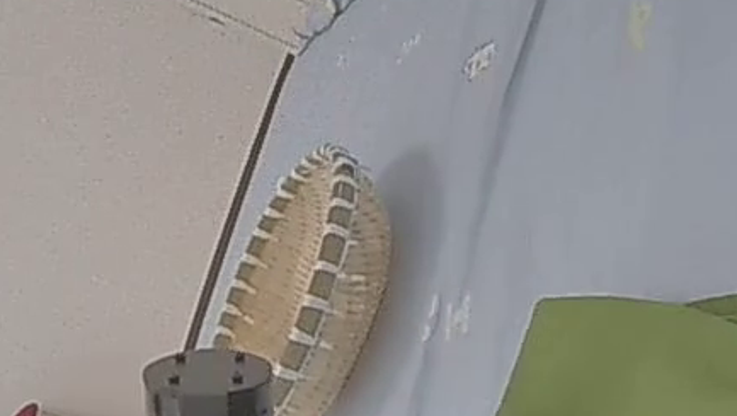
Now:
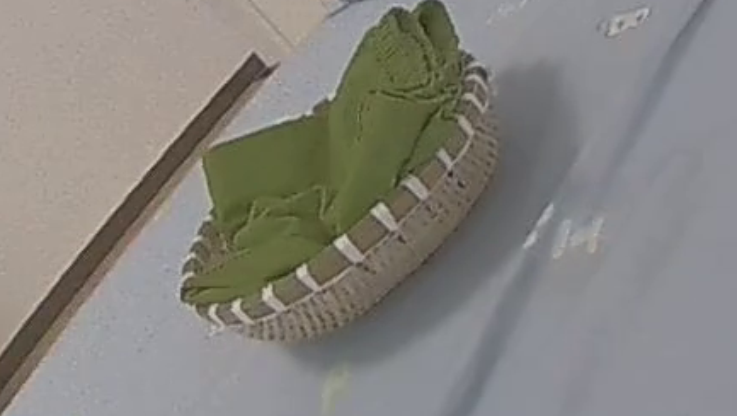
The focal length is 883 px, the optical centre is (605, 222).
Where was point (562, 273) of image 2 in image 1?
[447, 359]
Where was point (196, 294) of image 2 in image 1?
out of view
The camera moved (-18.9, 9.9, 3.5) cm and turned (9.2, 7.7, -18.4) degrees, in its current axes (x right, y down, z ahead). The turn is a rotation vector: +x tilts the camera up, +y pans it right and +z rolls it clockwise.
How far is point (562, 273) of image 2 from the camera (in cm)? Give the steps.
In image 1: (447, 359)
Lens distortion: small
Without the rotation = (447, 359) rotated by (-9.2, -7.7, 18.4) degrees = (253, 433)
Shift in x = 253 − 562 = -309 px
Pixels from centre = 253 − 605 = -352 px
Depth = (focal length × move right − pixels from centre × move ahead) ÷ shift = (883 × (-18.9) − (-352) × 3.5) ÷ (-309) = (-16688.7 − (-1232)) ÷ (-309) = -15456.7 ÷ (-309) = 50.0 cm
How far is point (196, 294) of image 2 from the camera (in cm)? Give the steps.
In image 1: out of view, so can't triangulate
Depth ≈ 56.5 cm
